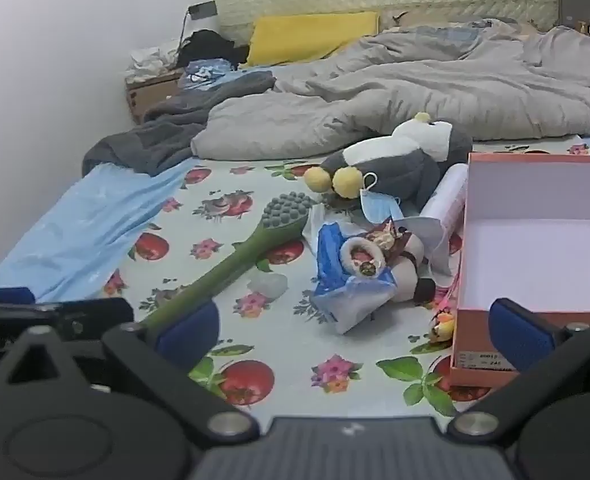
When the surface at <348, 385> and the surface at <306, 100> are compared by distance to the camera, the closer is the surface at <348, 385>.
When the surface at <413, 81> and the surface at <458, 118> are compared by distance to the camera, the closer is the surface at <458, 118>.
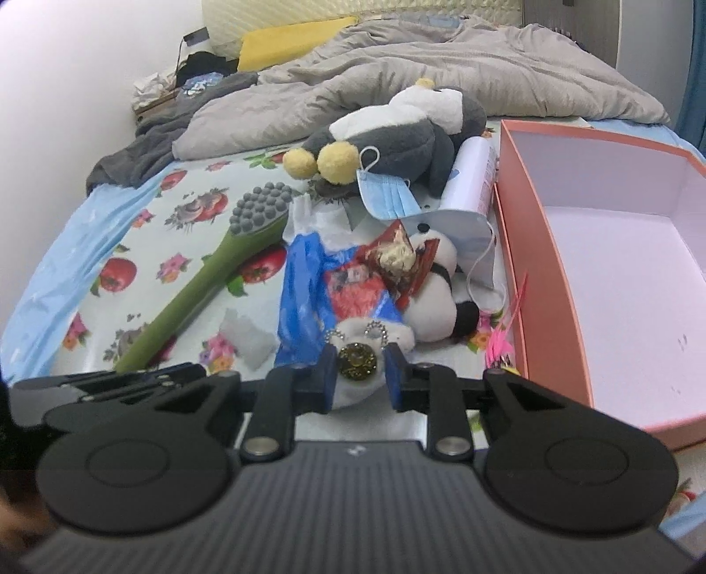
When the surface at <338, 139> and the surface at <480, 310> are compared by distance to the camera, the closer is the surface at <480, 310>.
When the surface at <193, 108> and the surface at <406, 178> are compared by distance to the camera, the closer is the surface at <406, 178>.
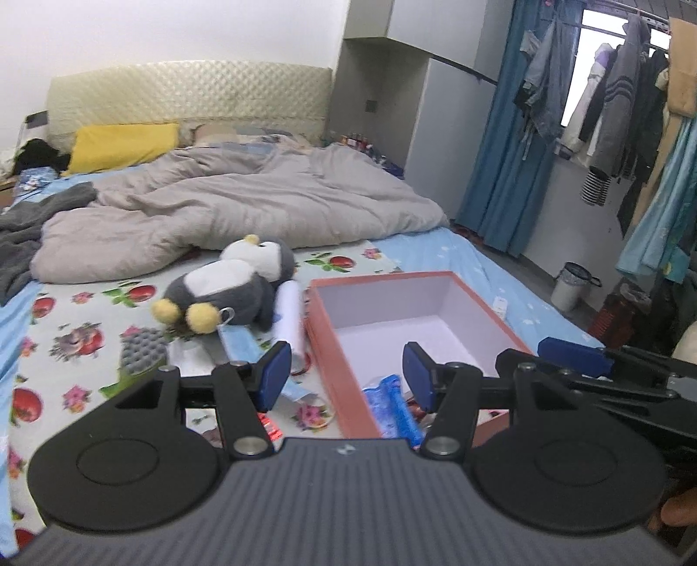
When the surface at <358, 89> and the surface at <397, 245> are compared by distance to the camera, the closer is the surface at <397, 245>.
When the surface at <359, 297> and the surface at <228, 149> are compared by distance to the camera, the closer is the surface at <359, 297>.
